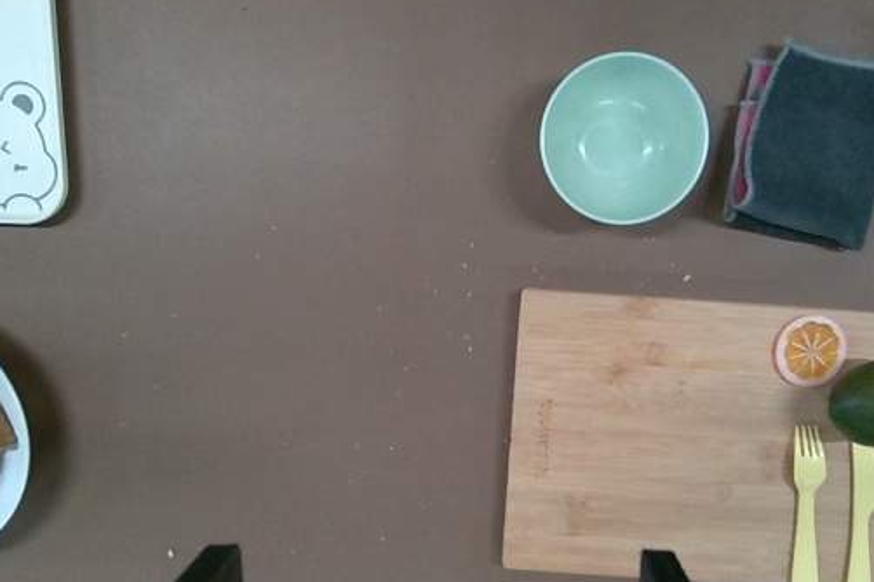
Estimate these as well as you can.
Estimate the green bowl near (624, 121)'s real width, not how big it looks in the image. 4.6 inches
The orange slice — how wide is it in reality? 2.3 inches
What's the z-distance of the cutting board near (655, 413) from the camera? 21.5 inches
